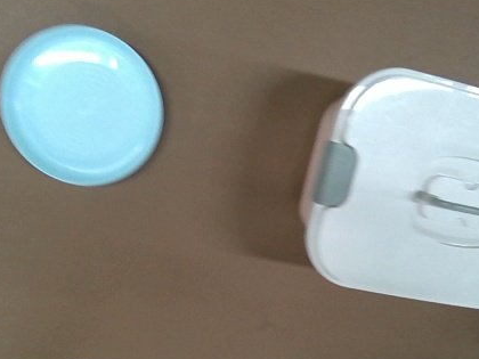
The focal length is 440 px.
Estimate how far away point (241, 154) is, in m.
0.590
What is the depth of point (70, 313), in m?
0.612
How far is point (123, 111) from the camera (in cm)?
54.6
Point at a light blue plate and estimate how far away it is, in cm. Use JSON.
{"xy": [80, 99], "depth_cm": 53.7}
